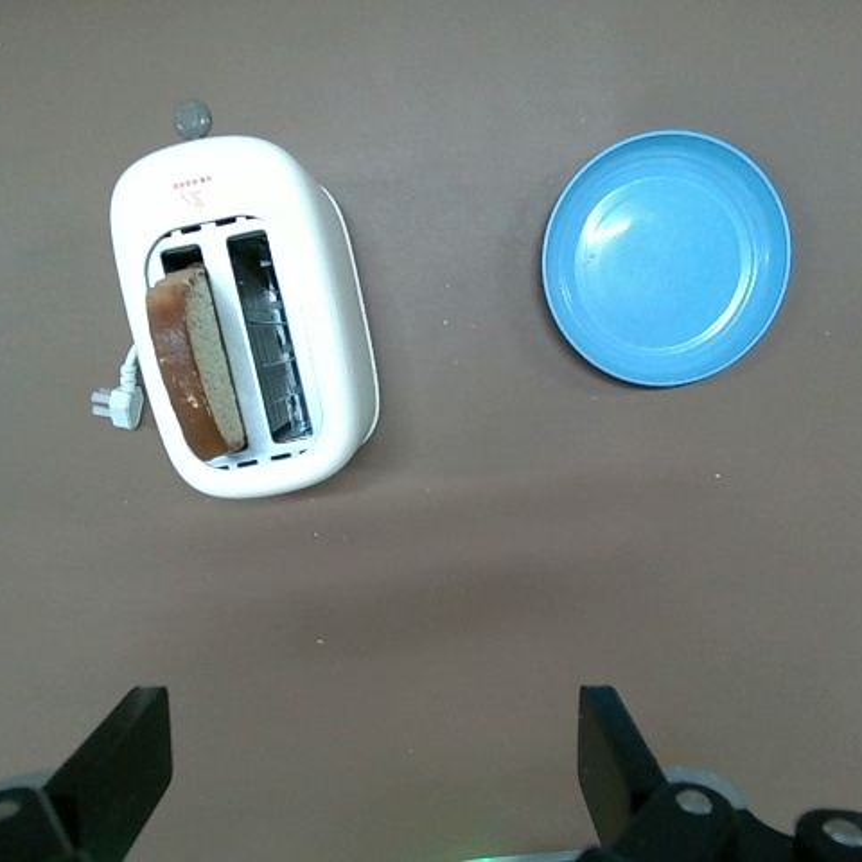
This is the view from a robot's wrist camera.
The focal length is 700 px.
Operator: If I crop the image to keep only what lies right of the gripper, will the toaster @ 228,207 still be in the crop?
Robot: no
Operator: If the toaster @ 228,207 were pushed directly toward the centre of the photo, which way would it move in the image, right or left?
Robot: right
